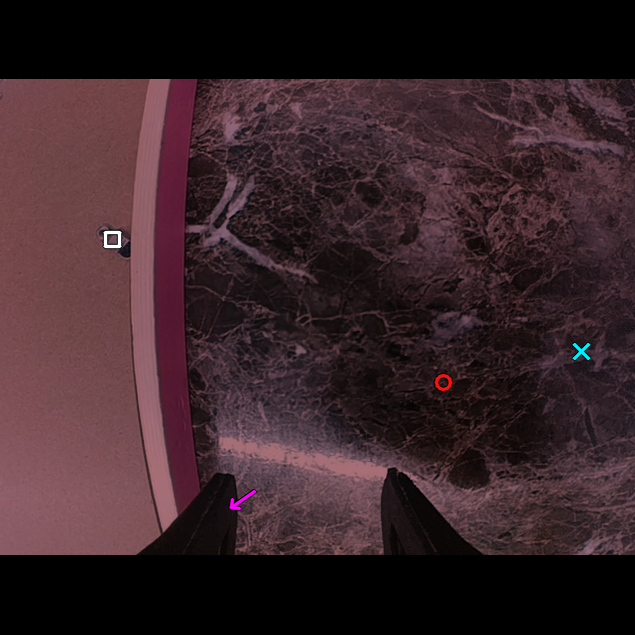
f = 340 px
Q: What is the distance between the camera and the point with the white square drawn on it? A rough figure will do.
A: By my estimate, the point with the white square drawn on it is 0.13 metres from the camera.
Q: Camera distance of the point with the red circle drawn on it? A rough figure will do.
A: The camera sees the point with the red circle drawn on it at a depth of 0.11 metres.
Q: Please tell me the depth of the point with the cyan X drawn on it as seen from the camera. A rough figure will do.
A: The distance between the lens and the point with the cyan X drawn on it is 0.09 metres.
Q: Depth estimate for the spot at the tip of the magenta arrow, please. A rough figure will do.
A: The spot at the tip of the magenta arrow is at a depth of 0.09 metres.
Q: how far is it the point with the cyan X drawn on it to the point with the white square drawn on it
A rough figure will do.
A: Straight-line distance, the point with the cyan X drawn on it to the point with the white square drawn on it: 0.19 metres.
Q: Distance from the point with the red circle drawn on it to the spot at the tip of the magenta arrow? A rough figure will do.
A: The real-world distance between the spot at the tip of the magenta arrow and the point with the red circle drawn on it is approximately 0.08 metres.
